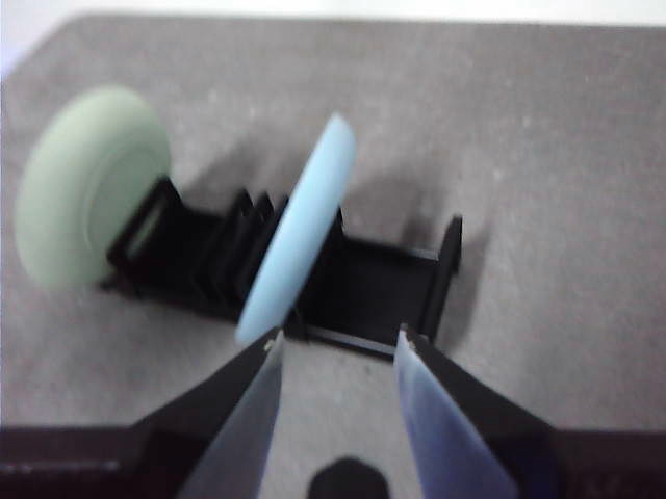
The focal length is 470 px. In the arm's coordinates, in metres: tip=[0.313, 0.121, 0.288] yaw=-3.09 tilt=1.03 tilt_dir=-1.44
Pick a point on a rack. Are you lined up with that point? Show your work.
Rack: at (363, 286)
Going straight down, the gripper lands: below the picture
Gap right in the picture ≈ -0.012 m
Gap up in the picture ≈ 0.184 m
Picture right, in the arm's axes = (cos(yaw), sin(yaw)) = (cos(-3.09), sin(-3.09)) = (-0.999, -0.052)
Picture up, in the arm's axes = (-sin(yaw), cos(yaw)) = (0.052, -0.999)
Move = gap right * picture right + gap up * picture up = -0.012 * (-0.999, -0.052) + 0.184 * (0.052, -0.999) = (0.022, -0.183) m
New position = tip + move = (0.313, 0.121) + (0.022, -0.183) = (0.335, -0.062) m
Distance to move = sqrt(0.022^2 + (-0.183)^2) = 0.184 m
Lined up (within 0.02 m)? 0.184 >= 0.02, so no
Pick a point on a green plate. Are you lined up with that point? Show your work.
Green plate: at (90, 198)
Going straight down, the gripper lands: below the picture
Gap right in the picture ≈ -0.227 m
Gap up in the picture ≈ 0.207 m
Picture right, in the arm's axes = (cos(yaw), sin(yaw)) = (cos(-3.09), sin(-3.09)) = (-0.999, -0.052)
Picture up, in the arm's axes = (-sin(yaw), cos(yaw)) = (0.052, -0.999)
Move = gap right * picture right + gap up * picture up = -0.227 * (-0.999, -0.052) + 0.207 * (0.052, -0.999) = (0.238, -0.195) m
New position = tip + move = (0.313, 0.121) + (0.238, -0.195) = (0.551, -0.074) m
Distance to move = sqrt(0.238^2 + (-0.195)^2) = 0.308 m
Lined up (within 0.02 m)? 0.308 >= 0.02, so no
